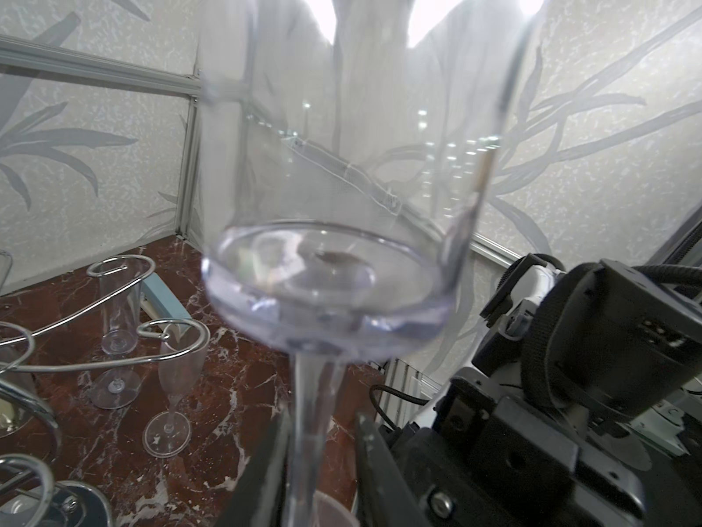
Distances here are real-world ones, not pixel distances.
Prompt: Kindly provide the distance between pixel [83, 391] and pixel [313, 113]. Tell me briefly.
Response: distance from pixel [83, 391] to pixel [313, 113] is roughly 57.7 centimeters

Prompt: If you measured from the camera, would pixel [83, 391] or pixel [313, 113] be closer? Use a full sentence.
Response: In the depth comparison of pixel [83, 391] and pixel [313, 113], the closer one is pixel [313, 113].

Prompt: Estimate the distance from the camera to pixel [401, 108]. Use a full sentence.
Response: In this image, the depth of pixel [401, 108] is roughly 10.7 centimeters.

